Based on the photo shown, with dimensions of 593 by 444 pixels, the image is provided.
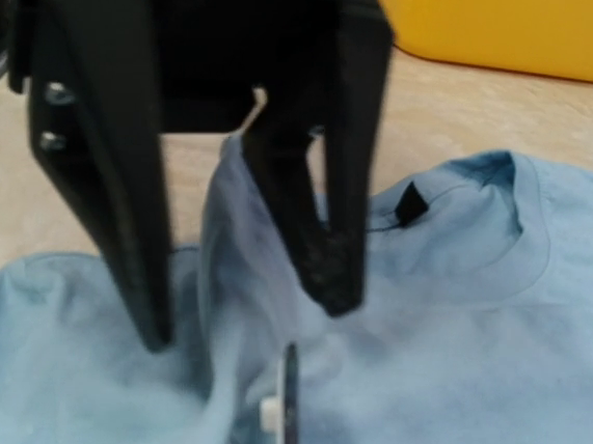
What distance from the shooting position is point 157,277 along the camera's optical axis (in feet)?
0.339

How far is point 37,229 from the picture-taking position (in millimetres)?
214

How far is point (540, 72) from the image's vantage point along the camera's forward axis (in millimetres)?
504

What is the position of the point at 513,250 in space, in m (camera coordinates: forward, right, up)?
(0.233, 0.099, -0.013)

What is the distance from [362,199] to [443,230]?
118 mm

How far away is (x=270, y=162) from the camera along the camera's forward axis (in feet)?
0.534

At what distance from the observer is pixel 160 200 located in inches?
4.05

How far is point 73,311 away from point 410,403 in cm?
11.6

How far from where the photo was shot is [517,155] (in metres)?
0.258

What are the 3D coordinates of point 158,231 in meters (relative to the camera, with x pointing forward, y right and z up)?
(0.103, -0.027, -0.002)

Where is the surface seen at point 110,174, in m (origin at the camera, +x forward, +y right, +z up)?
(0.101, -0.037, 0.009)

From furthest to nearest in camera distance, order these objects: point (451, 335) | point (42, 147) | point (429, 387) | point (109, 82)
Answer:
point (451, 335) → point (429, 387) → point (42, 147) → point (109, 82)

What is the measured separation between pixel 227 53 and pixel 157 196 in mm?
56

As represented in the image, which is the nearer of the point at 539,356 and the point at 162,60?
the point at 162,60

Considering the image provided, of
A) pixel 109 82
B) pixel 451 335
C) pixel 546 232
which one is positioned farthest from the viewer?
pixel 546 232

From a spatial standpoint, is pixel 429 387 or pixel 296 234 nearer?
pixel 296 234

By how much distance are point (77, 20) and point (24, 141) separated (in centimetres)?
21.0

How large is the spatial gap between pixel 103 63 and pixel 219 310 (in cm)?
9.6

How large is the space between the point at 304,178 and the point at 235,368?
0.203ft

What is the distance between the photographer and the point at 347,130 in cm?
12.7

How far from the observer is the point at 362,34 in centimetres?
13.1

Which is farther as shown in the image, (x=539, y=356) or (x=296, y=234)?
(x=539, y=356)

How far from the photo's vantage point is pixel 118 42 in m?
0.098
